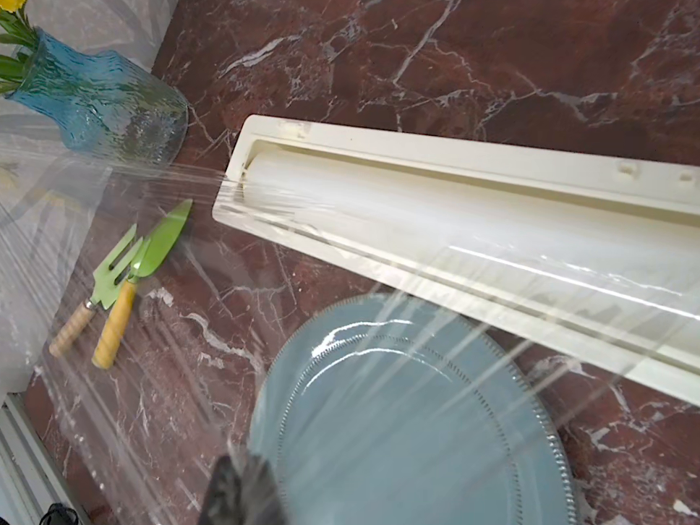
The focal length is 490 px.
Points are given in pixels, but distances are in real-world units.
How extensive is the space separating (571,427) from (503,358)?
0.046 m

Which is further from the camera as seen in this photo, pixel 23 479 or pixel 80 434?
pixel 23 479

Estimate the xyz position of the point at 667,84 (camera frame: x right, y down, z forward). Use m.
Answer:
(0.185, -0.102, 0.334)

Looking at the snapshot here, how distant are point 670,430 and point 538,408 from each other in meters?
0.058

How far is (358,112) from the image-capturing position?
17.55 inches

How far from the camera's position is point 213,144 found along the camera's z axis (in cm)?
54.2

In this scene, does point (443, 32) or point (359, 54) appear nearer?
point (443, 32)

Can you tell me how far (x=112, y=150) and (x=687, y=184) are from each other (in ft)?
1.702

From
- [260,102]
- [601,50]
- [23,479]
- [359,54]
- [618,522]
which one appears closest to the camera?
[618,522]

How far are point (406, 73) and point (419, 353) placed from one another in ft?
0.724

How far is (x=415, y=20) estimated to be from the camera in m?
0.437

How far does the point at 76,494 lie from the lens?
532mm

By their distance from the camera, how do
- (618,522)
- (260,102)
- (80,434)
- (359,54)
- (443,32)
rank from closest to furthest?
(618,522) < (443,32) < (359,54) < (260,102) < (80,434)

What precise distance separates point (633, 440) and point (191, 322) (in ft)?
1.183

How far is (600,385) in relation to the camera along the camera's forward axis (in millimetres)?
316

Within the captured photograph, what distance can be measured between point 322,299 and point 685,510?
0.233 metres

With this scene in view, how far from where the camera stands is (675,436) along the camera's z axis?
0.995 feet

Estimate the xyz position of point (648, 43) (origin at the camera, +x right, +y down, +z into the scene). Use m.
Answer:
(0.182, -0.131, 0.344)

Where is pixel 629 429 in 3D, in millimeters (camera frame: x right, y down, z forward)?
(141, 79, 312)

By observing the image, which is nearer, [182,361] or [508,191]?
[508,191]

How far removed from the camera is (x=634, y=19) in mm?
350

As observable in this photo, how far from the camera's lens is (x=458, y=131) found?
394 millimetres

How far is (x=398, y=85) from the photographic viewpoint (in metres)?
0.431
